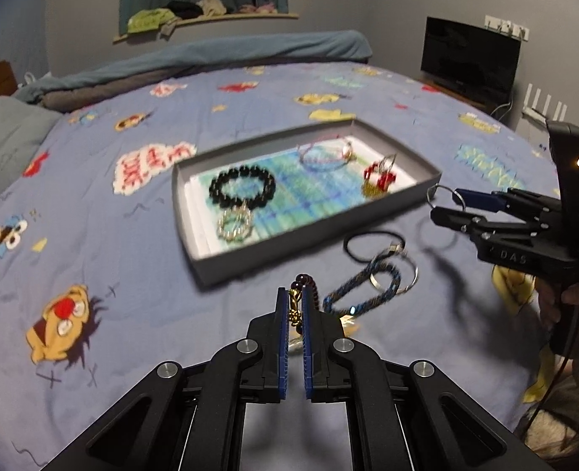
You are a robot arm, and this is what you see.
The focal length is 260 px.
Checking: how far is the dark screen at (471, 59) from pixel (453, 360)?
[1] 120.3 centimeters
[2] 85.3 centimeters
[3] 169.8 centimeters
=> 3
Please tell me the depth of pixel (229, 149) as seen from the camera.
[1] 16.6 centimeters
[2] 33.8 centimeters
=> 2
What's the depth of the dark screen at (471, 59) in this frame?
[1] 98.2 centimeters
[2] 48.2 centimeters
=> 1
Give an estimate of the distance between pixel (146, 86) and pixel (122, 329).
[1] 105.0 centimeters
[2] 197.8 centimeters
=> 1
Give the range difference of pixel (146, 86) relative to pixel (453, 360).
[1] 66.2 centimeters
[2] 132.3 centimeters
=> 1
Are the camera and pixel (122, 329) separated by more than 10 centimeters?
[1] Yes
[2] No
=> 1
